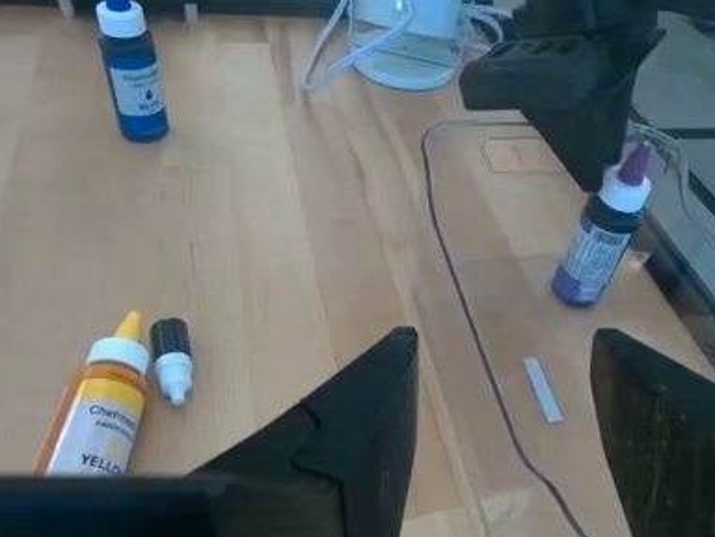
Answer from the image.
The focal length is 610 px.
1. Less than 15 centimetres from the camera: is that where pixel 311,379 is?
Nope.
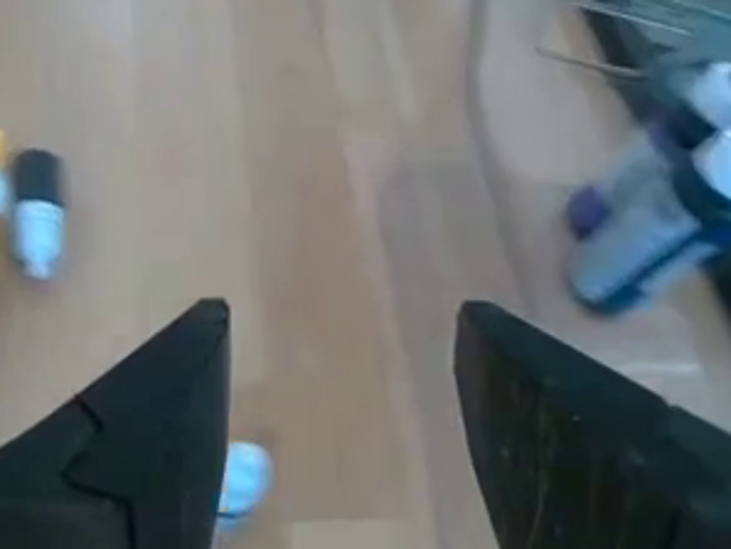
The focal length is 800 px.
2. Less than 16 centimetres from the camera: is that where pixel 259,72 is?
Nope.
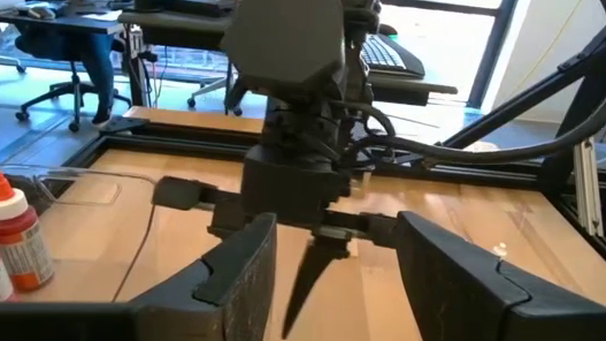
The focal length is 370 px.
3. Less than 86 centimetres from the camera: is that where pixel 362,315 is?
Yep.
